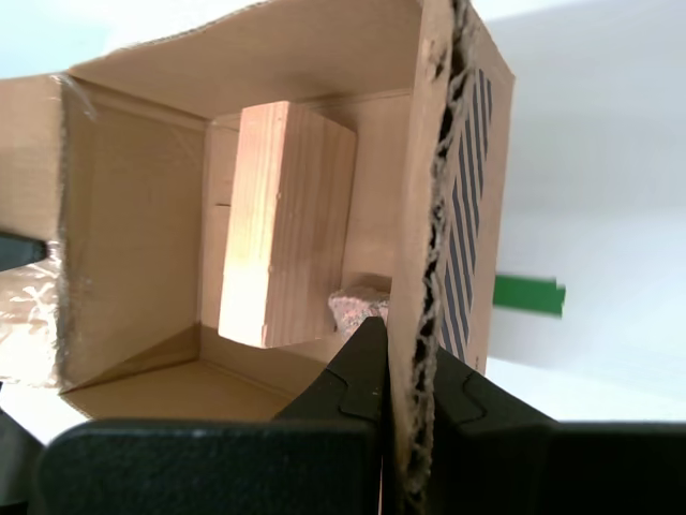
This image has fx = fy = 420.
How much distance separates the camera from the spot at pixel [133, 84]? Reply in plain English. Somewhere near 23.9 cm.
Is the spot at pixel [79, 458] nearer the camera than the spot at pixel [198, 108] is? Yes
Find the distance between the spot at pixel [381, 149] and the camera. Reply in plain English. It's 22.4 cm away.
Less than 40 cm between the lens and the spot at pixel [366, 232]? Yes
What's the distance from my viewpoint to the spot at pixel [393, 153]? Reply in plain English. Its depth is about 22.1 cm.
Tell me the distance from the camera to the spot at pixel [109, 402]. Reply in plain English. 25.3 cm or so.
